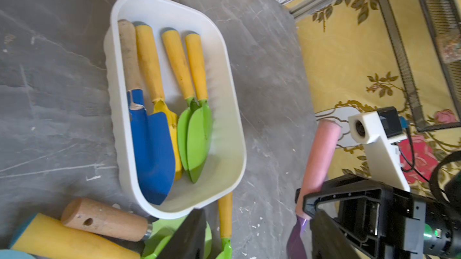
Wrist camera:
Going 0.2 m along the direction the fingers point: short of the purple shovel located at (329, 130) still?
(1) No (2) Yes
1
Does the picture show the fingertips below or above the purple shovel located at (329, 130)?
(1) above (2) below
2
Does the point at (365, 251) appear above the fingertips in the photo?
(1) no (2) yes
1
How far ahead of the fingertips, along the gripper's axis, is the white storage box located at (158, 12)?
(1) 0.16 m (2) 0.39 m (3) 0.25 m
3
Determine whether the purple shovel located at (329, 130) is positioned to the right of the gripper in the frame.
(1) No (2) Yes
2
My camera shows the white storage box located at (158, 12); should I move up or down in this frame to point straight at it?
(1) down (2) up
2
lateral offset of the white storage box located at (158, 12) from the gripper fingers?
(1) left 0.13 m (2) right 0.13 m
1
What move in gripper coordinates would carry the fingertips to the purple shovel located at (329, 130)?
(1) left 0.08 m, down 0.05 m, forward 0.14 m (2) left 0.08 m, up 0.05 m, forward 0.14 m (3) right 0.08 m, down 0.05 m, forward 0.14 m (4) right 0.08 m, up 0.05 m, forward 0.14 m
3
